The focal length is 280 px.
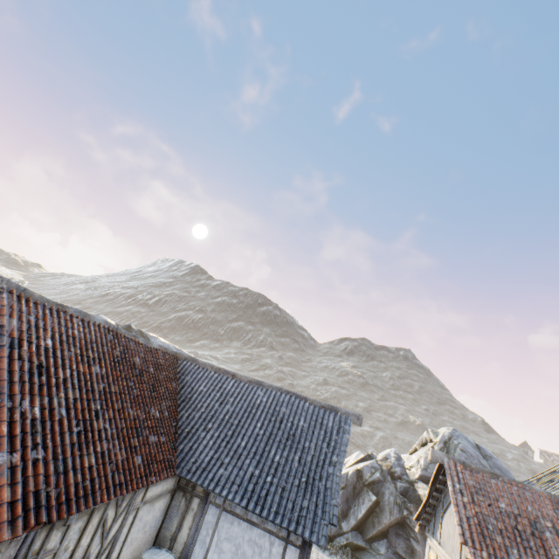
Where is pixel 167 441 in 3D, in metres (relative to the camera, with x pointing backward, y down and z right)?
(-8.12, 4.71, -3.26)

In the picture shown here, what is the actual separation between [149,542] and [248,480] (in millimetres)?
3098

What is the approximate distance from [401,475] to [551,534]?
9086 mm

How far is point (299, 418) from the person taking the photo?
380 inches

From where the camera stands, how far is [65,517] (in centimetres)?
445

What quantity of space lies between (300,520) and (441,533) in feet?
19.8

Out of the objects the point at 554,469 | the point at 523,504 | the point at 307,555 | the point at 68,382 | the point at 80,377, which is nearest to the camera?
the point at 68,382

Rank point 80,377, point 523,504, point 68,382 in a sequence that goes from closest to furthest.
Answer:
point 68,382 → point 80,377 → point 523,504

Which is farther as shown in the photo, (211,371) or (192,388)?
(211,371)

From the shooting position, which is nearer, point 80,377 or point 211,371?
point 80,377

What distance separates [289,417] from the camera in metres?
9.70

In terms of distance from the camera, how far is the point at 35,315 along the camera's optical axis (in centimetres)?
592

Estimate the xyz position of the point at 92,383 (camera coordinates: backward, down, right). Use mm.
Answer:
(-6469, 2395, -4336)

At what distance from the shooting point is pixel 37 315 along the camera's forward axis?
5.95 metres

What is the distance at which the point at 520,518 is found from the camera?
8180 mm

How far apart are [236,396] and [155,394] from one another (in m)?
2.85

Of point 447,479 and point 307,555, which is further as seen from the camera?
point 447,479

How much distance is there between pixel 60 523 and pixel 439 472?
1100 cm

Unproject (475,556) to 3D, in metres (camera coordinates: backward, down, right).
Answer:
(-7.27, 7.22, 5.10)

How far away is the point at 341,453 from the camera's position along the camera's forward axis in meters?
8.70

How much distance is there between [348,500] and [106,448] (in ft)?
48.8

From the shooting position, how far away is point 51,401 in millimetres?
5258

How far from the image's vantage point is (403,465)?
16.5 meters
